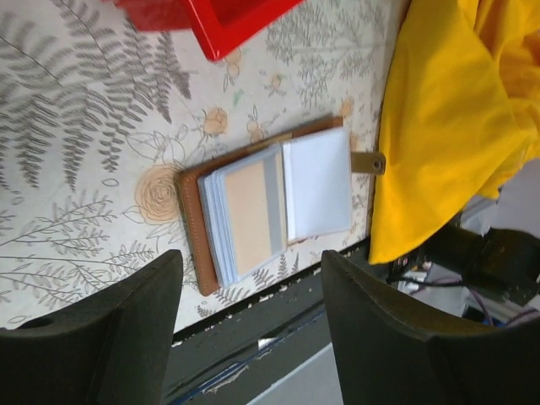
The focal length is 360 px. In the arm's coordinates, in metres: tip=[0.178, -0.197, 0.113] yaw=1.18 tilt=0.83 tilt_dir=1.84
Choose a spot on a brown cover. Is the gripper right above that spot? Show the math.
Brown cover: at (188, 186)
Where the gripper would land: (143, 186)
Offset right in the picture: about 0.028 m
Offset up in the picture: about -0.005 m
Picture right, in the arm's axes = (cos(yaw), sin(yaw)) = (cos(1.18), sin(1.18)) = (0.381, 0.925)
Picture up, in the arm's axes = (-sin(yaw), cos(yaw)) = (-0.925, 0.381)
Move = offset right * picture right + offset up * picture up = 0.028 * (0.381, 0.925) + (-0.005) * (-0.925, 0.381) = (0.015, 0.024) m
Goal = tip + move = (0.178, -0.197) + (0.015, 0.024) = (0.193, -0.173) m
Distance to move = sqrt(0.015^2 + 0.024^2) = 0.028 m
Lined up (within 0.02 m)? 0.028 >= 0.02, so no
